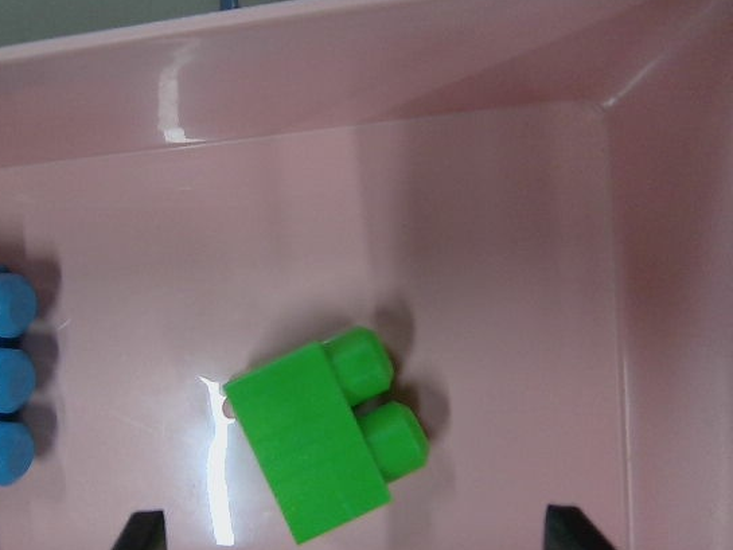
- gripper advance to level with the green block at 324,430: 6.6 cm
